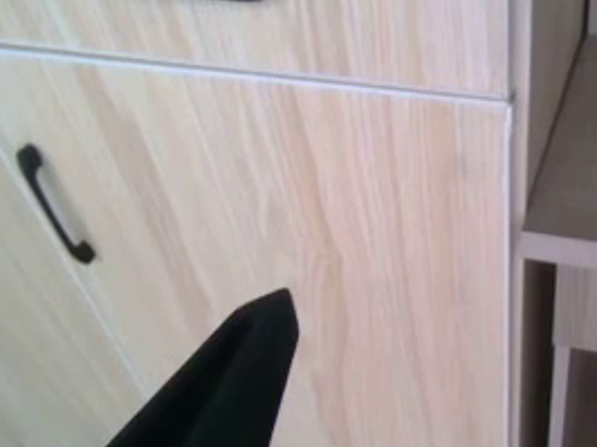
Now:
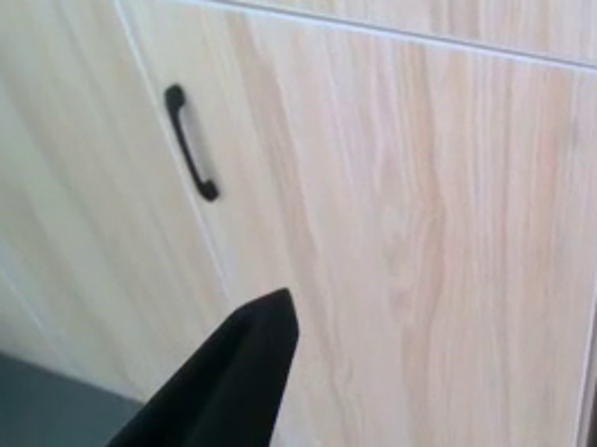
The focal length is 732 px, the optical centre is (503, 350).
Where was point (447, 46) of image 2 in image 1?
[318, 85]
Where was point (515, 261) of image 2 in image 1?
[419, 298]
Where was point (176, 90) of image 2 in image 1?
[30, 151]
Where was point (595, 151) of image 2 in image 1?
[487, 182]
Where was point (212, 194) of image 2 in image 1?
[87, 256]
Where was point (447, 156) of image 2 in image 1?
[334, 197]
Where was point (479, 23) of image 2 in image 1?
[348, 60]
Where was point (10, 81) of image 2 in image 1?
out of view
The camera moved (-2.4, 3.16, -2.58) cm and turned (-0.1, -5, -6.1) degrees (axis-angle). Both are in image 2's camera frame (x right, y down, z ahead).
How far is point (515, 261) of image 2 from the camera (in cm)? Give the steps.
Same point in image 1: (419, 298)
Lens distortion: small
Without the rotation = (419, 298) rotated by (0.1, 5, 6.1) degrees = (489, 292)
Parallax in y = 292 − 261 = 31 px
Pixels from centre = 292 − 350 = -58 px
Depth = (focal length × move down − pixels from centre × move ahead) ÷ parallax = (732 × 3.16 − (-58) × (-2.58)) ÷ 31 = (2313.12 − 149.64) ÷ 31 = 2163.48 ÷ 31 = 69.8 cm
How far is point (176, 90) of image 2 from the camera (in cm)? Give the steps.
Same point in image 1: (30, 151)
Lens distortion: too large to triangulate
Depth by eye ≈ 66.7 cm
